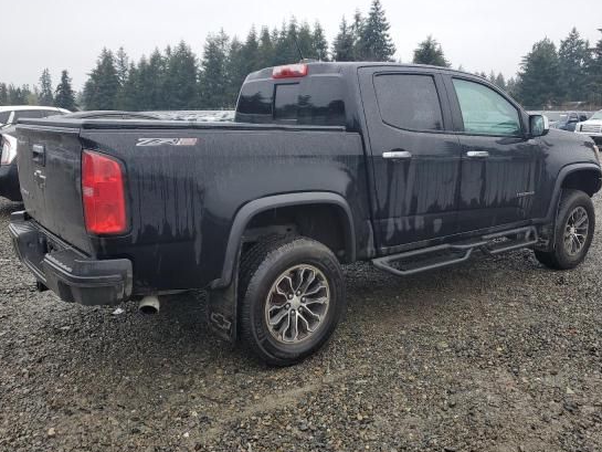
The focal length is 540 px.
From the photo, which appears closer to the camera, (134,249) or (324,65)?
(134,249)

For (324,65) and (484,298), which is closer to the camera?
(324,65)

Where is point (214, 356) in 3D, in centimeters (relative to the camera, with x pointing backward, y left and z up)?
(-367, 58, -88)

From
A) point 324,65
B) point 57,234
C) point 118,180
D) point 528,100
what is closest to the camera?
point 118,180

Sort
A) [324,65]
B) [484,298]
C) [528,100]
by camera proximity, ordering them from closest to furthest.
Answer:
[324,65], [484,298], [528,100]

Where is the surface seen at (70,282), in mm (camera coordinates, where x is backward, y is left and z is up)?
(-2862, 1207, -294)

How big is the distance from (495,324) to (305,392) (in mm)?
1785

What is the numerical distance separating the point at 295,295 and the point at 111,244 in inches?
47.3

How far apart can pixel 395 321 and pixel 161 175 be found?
227 centimetres

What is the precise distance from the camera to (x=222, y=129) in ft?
10.2

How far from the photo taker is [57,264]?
302cm

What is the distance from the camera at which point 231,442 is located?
2742 millimetres

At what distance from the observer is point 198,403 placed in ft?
10.2

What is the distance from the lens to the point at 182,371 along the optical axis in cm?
347

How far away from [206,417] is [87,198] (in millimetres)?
1325

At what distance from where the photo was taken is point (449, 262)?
4265mm

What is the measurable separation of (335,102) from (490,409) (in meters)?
2.25

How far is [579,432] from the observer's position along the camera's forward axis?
2.80 meters

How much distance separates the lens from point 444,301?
4.71 m

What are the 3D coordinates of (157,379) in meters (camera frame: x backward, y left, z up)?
(-3.38, 0.89, -0.95)

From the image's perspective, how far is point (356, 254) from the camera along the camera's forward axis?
12.4 feet

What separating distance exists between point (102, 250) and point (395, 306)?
259cm

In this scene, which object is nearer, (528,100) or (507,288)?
(507,288)
